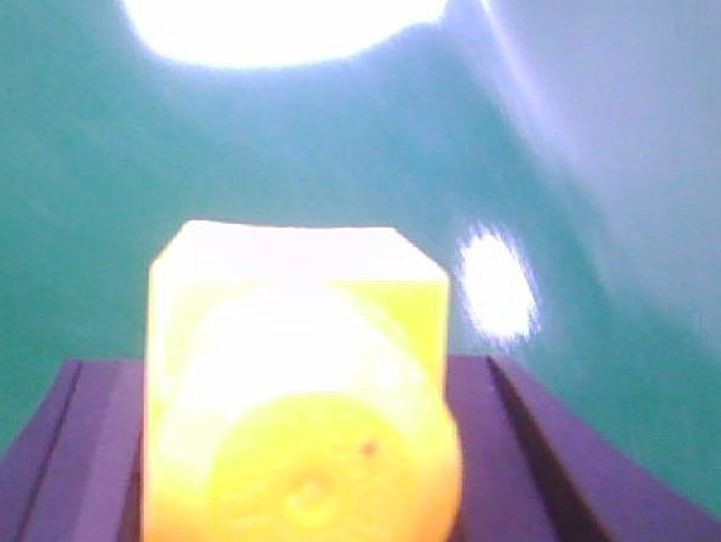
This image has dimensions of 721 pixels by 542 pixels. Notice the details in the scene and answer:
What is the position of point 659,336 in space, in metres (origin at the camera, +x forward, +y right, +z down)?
(0.375, 0.120, 0.026)

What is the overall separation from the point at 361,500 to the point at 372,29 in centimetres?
36.3

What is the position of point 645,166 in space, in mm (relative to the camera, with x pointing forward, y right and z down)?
(398, 125, -47)

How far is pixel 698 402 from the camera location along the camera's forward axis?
1.203ft

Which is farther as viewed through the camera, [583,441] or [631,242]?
[631,242]

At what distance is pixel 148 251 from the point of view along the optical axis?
38.4 centimetres

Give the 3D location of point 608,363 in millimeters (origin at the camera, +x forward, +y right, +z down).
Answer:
(371, 99, 36)

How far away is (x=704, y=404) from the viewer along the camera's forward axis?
0.367 metres

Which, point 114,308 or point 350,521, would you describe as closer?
point 350,521

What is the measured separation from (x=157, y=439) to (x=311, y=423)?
0.017m

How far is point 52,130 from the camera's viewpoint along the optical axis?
15.77 inches

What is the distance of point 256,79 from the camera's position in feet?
1.355

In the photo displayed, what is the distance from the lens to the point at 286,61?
0.417m

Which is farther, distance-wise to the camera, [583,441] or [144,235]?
[144,235]

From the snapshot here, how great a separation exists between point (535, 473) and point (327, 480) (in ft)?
0.090

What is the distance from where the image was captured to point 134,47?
417mm

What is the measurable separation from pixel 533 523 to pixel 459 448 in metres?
0.010

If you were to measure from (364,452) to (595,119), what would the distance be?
0.348 metres

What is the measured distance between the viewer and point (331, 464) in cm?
8.5

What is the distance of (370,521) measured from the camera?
0.289ft

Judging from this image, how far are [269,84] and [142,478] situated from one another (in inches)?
13.28
